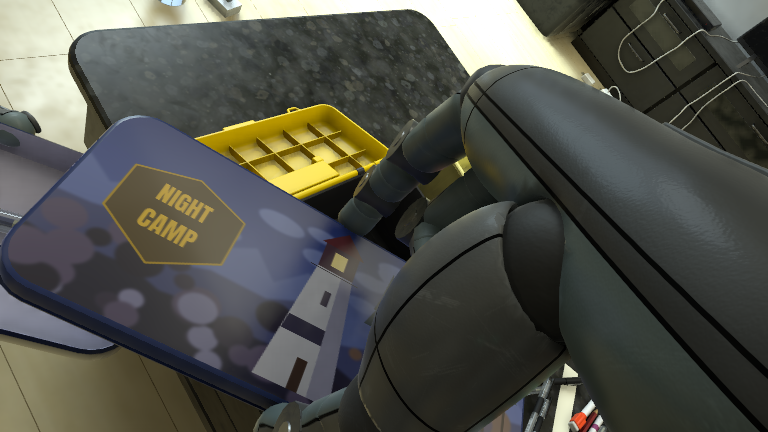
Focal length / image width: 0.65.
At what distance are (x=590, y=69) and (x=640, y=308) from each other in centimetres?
262.9

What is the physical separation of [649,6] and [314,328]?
246.4 centimetres

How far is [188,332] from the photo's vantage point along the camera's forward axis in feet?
0.56

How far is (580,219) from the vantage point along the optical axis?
8.0cm

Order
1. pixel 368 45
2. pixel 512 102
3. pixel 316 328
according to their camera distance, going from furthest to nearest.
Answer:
pixel 368 45 > pixel 316 328 > pixel 512 102

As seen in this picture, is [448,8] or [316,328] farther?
[448,8]

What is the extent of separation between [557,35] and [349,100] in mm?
1931

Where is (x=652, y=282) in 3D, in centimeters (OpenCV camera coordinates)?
(3.5, 0.9, 6.6)

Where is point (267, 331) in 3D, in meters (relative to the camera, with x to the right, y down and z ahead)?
(-0.042, 0.042, 0.183)

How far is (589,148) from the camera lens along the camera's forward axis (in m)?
0.09

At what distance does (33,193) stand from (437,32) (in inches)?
37.11

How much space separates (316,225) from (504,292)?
0.461 feet

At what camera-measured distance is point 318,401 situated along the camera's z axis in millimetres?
139

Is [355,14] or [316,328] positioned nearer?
[316,328]

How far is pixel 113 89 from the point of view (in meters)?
0.61

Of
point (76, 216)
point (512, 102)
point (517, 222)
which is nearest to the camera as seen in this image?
point (517, 222)

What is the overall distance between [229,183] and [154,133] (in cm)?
3.4

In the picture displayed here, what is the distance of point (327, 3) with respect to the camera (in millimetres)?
1617

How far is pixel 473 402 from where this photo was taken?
95 mm

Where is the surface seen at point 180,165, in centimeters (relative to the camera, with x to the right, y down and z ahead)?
(-8.0, -2.0, 19.8)

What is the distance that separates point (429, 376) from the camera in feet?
0.31

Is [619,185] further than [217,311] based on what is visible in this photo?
No

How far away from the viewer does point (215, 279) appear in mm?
183
